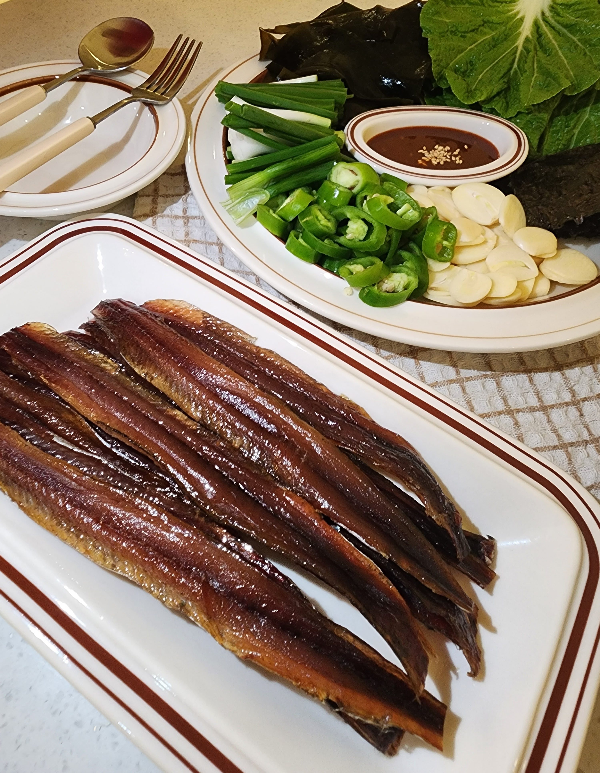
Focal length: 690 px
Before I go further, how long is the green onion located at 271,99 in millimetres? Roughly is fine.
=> 68 mm.
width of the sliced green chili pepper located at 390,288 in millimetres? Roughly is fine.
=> 14 mm.
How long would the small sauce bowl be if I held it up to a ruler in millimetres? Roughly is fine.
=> 105 mm.
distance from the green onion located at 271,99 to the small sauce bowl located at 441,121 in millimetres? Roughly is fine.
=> 110 mm.
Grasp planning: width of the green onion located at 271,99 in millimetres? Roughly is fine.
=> 10 mm.
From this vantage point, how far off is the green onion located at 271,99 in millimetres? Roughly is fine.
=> 380 mm.
